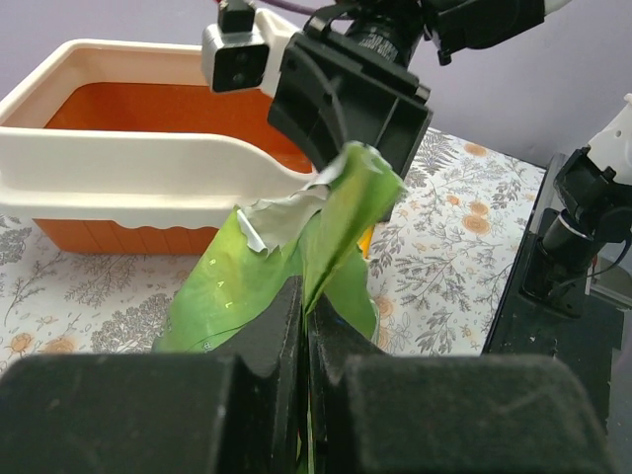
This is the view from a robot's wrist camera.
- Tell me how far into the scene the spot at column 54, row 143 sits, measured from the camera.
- 13.2 in
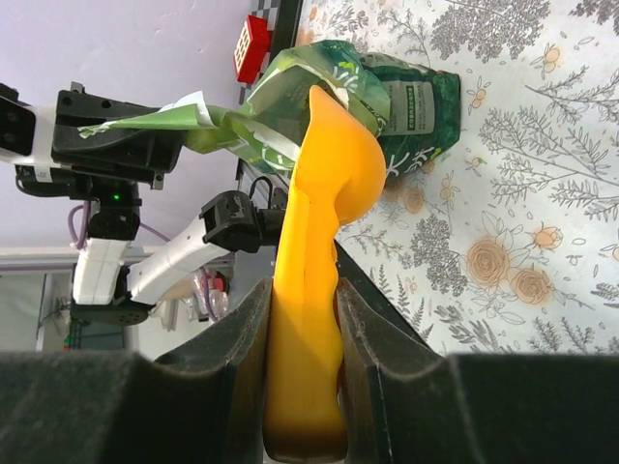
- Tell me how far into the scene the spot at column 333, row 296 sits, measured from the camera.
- 5.2 in
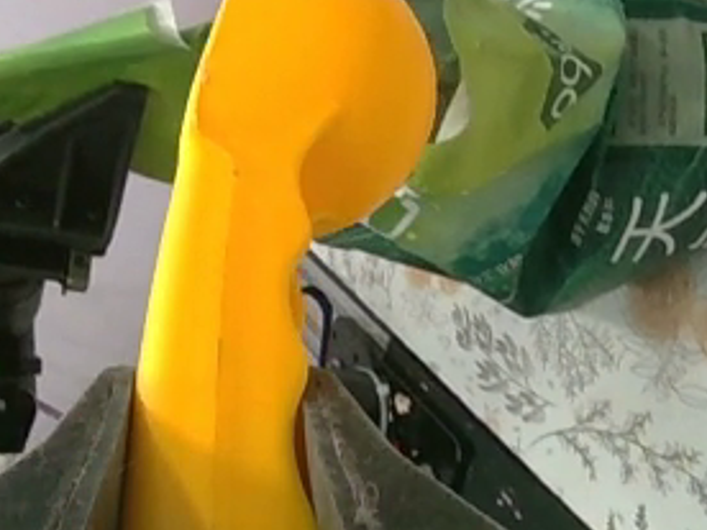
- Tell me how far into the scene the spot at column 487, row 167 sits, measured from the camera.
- 13.1 in
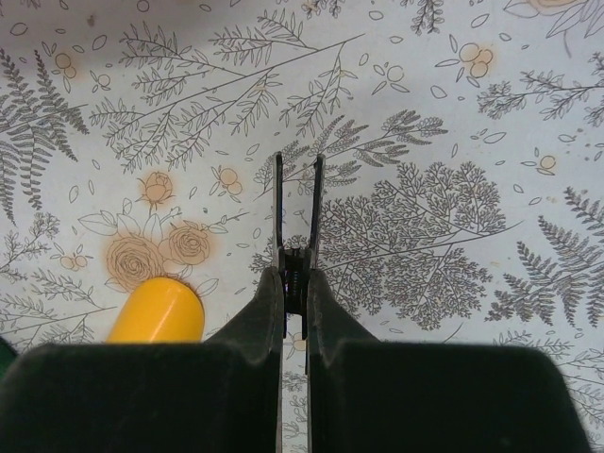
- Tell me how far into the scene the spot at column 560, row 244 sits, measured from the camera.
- 8.3 in
